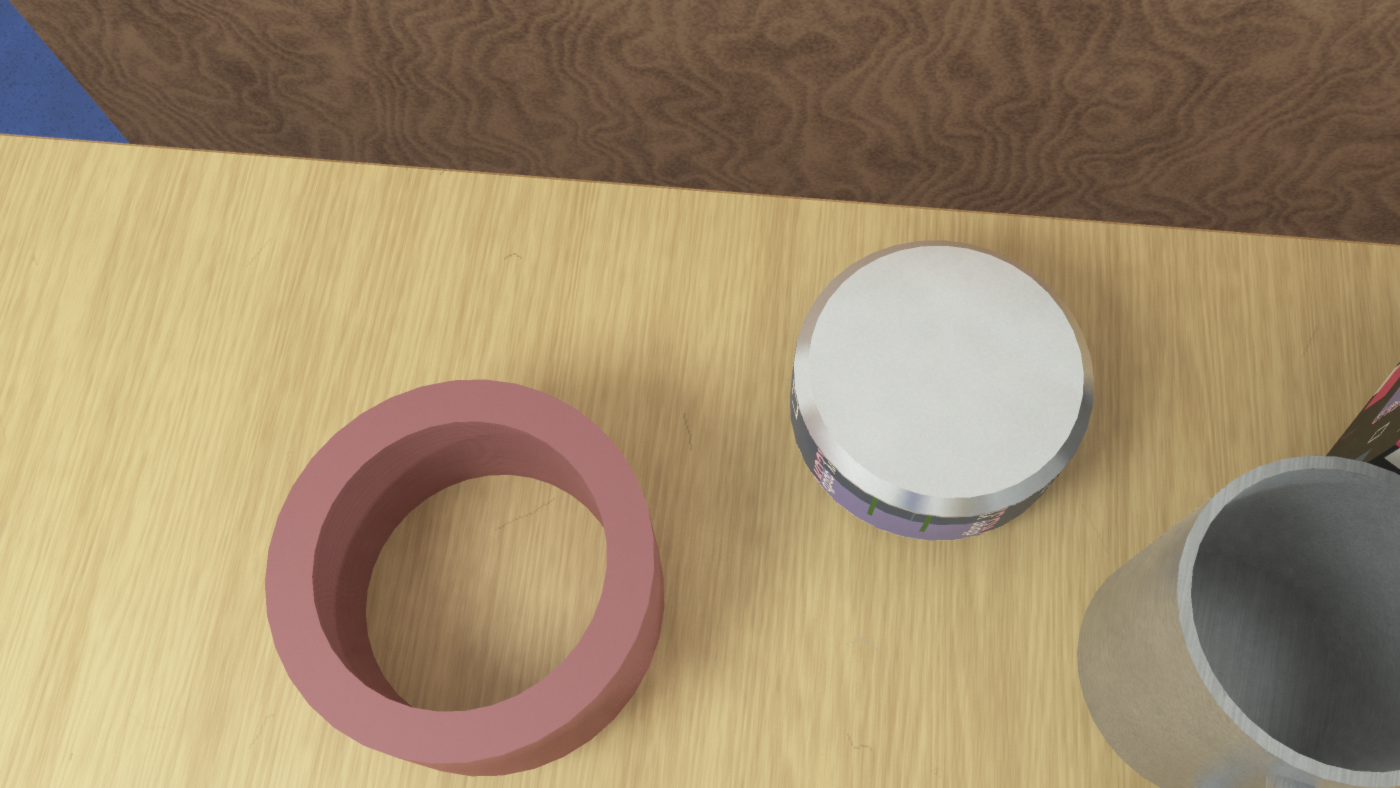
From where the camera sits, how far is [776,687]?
0.342 meters

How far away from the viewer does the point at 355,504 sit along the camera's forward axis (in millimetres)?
329

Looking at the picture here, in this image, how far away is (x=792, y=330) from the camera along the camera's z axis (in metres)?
0.382

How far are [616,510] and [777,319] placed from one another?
0.101 m

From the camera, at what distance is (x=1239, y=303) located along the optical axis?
38.1cm

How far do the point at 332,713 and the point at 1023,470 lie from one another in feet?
0.624

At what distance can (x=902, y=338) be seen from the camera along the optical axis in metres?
0.342

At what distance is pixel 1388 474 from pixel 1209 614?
82mm

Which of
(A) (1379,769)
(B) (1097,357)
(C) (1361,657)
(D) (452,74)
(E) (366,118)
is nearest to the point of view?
(A) (1379,769)

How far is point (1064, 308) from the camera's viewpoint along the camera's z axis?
34.6cm

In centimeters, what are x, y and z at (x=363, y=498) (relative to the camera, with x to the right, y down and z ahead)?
(-9.3, 2.9, 33.2)

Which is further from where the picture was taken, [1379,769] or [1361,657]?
[1361,657]

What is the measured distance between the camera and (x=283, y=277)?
39.4 cm

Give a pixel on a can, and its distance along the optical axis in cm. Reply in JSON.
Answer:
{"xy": [939, 389], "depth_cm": 33.6}

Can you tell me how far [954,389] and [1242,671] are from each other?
0.370 feet

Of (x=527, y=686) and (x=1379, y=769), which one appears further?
(x=527, y=686)

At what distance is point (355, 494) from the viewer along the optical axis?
1.069 ft

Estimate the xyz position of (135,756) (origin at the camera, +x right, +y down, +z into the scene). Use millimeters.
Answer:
(-160, 103, 340)
